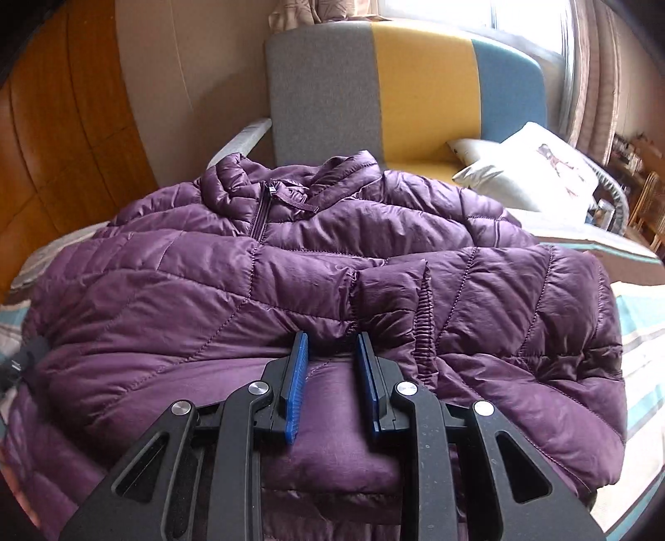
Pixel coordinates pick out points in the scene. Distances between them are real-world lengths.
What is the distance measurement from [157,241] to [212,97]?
1.208 metres

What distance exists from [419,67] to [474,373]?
916mm

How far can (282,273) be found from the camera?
139 mm

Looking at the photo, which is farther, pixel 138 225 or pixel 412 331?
pixel 138 225

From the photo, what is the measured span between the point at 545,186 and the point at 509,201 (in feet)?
0.351

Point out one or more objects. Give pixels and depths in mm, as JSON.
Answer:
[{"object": "purple jacket", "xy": [316, 291], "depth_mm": 133}, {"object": "headboard", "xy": [415, 83], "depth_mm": 635}]

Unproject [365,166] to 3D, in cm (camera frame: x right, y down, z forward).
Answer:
(3.0, -10.1, 21.8)

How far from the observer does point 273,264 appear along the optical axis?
0.471ft

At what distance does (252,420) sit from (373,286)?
87 millimetres

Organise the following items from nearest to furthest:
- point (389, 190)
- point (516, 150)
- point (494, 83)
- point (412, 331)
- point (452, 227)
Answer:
point (412, 331)
point (452, 227)
point (389, 190)
point (516, 150)
point (494, 83)

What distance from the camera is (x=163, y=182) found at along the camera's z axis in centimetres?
124.1

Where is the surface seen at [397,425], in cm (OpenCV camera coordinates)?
(2.0, 4.5, 6.6)

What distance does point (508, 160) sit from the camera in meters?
0.444

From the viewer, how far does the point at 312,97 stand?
0.692 metres

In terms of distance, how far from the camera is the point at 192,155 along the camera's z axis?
1.128 metres

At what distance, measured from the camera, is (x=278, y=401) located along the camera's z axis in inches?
3.02

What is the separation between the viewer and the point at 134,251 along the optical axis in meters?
0.152

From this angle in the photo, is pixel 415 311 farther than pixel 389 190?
No
